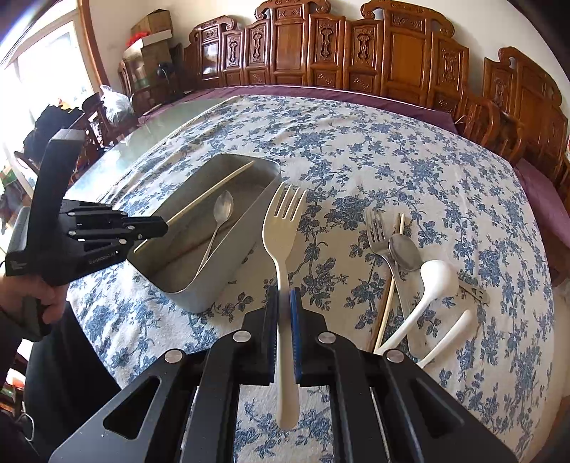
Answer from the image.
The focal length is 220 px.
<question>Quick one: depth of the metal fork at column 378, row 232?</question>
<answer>25.8 cm</answer>
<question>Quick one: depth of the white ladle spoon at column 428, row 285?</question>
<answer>18.7 cm</answer>
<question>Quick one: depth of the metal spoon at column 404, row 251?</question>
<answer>22.7 cm</answer>
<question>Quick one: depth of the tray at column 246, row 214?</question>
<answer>22.4 cm</answer>
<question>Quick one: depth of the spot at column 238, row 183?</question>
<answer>33.9 cm</answer>
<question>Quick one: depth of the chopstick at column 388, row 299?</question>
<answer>20.1 cm</answer>
